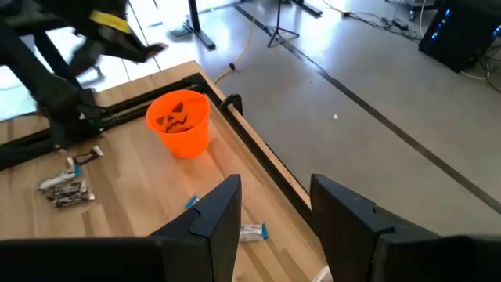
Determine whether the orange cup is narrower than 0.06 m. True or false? False.
